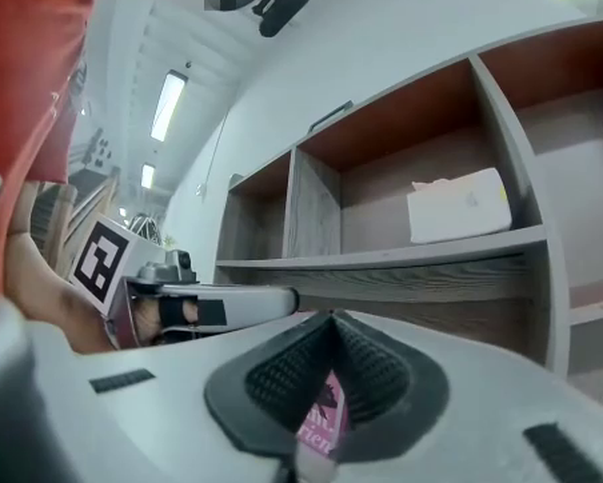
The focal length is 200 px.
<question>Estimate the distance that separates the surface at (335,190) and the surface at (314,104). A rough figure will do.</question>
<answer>approx 39 cm</answer>
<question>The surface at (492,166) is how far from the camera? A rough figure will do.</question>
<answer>Somewhere near 20 cm.</answer>
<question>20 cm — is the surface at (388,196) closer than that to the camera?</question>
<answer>Nope.</answer>
